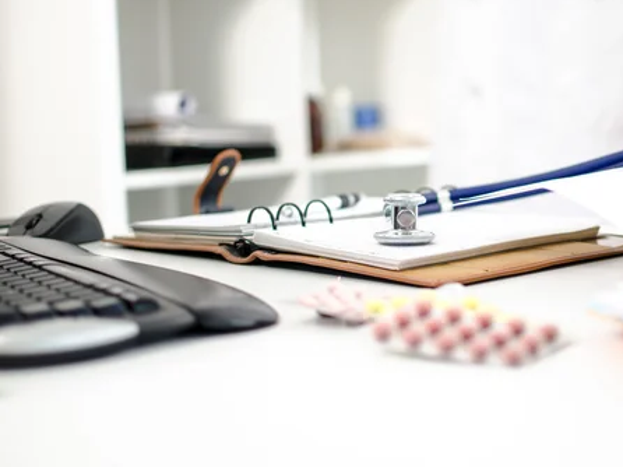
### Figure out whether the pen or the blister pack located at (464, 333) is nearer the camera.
the blister pack

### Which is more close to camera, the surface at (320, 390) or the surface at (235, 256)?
the surface at (320, 390)

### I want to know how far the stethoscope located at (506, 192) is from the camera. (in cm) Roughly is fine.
roughly 106 centimetres

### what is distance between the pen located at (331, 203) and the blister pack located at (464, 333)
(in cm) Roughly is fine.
roughly 40 centimetres

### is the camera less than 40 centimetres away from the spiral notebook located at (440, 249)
no

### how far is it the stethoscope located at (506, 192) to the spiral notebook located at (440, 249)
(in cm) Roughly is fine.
roughly 12 centimetres

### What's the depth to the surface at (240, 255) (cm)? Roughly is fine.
roughly 103 centimetres

